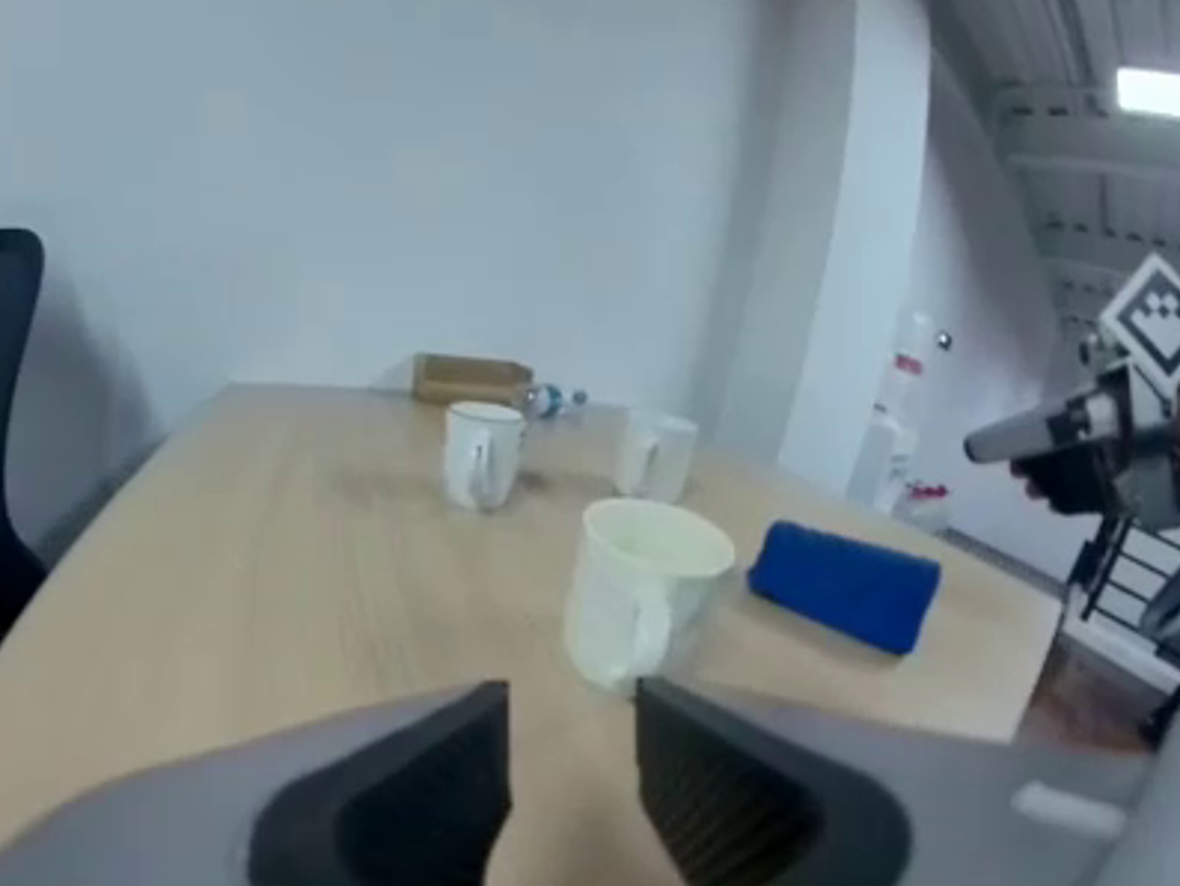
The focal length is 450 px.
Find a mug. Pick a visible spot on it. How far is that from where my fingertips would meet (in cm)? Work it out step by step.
Where the fingertips would meet: at (577, 672), depth ≈ 11.0 cm
Mug: at (640, 587), depth ≈ 21.4 cm
Ahead = object depth - fingertip depth = 21.4 - 11.0 = 10.4 cm
Right of the fingertips ≈ 3.8 cm
Down from the fingertips ≈ 0.6 cm
Distance = √(ahead² + right² + down²) = √(10.4² + 3.8² + 0.6²) = 11.1 cm
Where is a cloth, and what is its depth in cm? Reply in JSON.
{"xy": [842, 587], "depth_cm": 30.2}
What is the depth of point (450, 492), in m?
0.433
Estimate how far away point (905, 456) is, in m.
1.507
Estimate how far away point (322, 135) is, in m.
0.662
